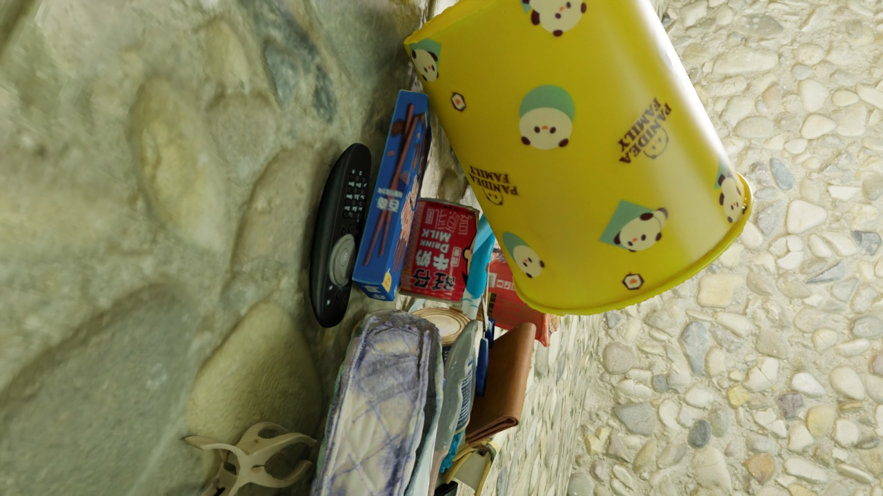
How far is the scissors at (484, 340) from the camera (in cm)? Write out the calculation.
Edges: (488, 282), (482, 396)
Real size across the line of sight ≈ 13.0 cm
Size in pixels = √((488 − 482)² + (396 − 282)²) = 114 px
Focal length ≈ 630 px
Depth = focal length × real size / size in pixels = 630 × 13.0 / 114 = 71.8 cm
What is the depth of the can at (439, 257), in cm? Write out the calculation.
Edges: (449, 201), (429, 299)
Real size across the line of sight ≈ 9.6 cm
Size in pixels = √((449 − 429)² + (299 − 201)²) = 100 px
Depth = focal length × real size / size in pixels = 630 × 9.6 / 100 = 60.5 cm
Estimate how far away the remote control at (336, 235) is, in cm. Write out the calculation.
Edges: (354, 143), (320, 325)
Real size across the line of sight ≈ 13.5 cm
Size in pixels = √((354 − 320)² + (325 − 143)²) = 185 px
Depth = focal length × real size / size in pixels = 630 × 13.5 / 185 = 46.0 cm
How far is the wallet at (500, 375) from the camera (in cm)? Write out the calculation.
Edges: (519, 325), (491, 436)
Real size across the line of sight ≈ 13.9 cm
Size in pixels = √((519 − 491)² + (436 − 325)²) = 114 px
Depth = focal length × real size / size in pixels = 630 × 13.9 / 114 = 76.8 cm
